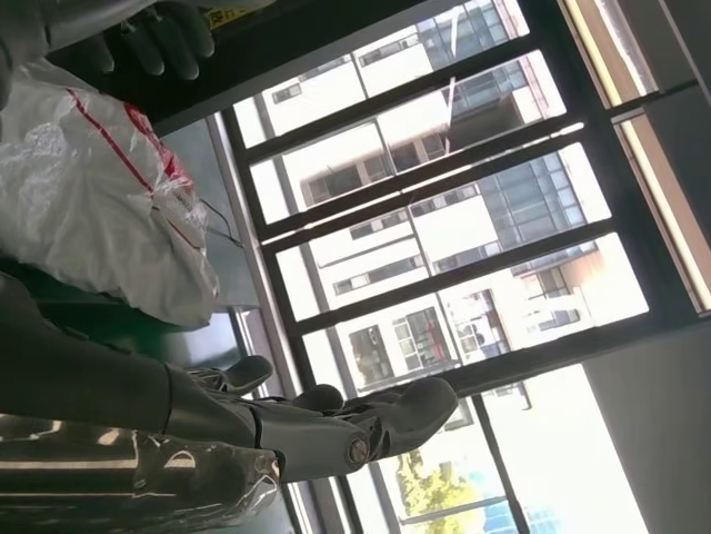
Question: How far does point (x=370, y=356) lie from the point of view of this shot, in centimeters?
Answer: 268.5

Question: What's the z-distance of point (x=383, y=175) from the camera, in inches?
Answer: 108.1

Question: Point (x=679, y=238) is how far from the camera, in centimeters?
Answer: 236.4

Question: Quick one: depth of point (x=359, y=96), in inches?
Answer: 110.2

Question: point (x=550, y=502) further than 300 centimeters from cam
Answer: No.

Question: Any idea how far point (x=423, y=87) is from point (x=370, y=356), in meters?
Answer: 1.527

